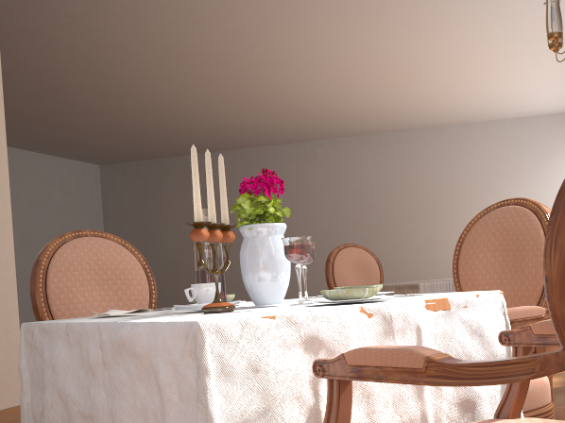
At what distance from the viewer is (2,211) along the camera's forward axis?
596 cm

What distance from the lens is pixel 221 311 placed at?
161 centimetres

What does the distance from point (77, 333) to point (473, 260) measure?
1.26 meters

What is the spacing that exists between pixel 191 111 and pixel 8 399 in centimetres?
1070

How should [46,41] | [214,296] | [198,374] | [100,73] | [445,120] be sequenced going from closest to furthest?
[198,374]
[214,296]
[46,41]
[100,73]
[445,120]

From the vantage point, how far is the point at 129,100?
1481 cm

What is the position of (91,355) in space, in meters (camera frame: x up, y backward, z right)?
(-0.28, -1.63, -0.37)

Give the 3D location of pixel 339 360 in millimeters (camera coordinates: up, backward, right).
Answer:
(-231, -1287, 89)

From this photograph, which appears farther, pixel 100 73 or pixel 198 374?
pixel 100 73

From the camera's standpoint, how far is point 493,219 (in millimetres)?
2466

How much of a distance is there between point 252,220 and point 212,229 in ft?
0.60

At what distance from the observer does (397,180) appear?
63.5ft

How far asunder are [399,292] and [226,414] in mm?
2617

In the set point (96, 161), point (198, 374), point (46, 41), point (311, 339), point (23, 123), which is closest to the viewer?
point (198, 374)

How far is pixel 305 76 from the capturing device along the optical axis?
13.7 metres

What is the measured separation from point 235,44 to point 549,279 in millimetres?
11011

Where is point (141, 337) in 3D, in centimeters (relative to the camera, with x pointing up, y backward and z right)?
(-22, -147, -25)

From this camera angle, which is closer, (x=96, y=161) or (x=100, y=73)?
(x=100, y=73)

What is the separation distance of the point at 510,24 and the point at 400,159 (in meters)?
8.08

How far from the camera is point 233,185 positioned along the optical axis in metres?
20.7

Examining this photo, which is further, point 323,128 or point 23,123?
point 323,128

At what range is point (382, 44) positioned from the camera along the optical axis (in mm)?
12117

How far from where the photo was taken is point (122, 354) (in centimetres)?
154
